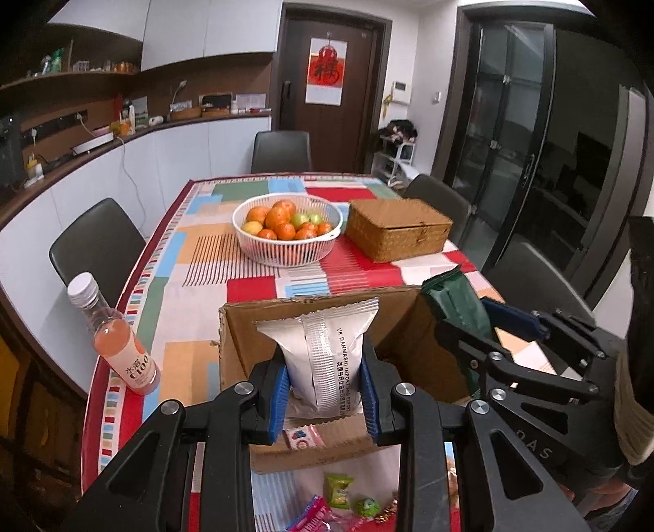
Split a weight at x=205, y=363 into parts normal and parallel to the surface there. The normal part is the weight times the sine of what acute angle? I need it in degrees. roughly 90°
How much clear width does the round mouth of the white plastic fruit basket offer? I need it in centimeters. roughly 25.1 centimetres
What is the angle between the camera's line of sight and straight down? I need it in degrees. roughly 53°
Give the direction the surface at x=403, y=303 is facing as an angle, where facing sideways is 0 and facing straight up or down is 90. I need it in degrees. roughly 0°
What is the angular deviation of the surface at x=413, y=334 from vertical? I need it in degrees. roughly 2°
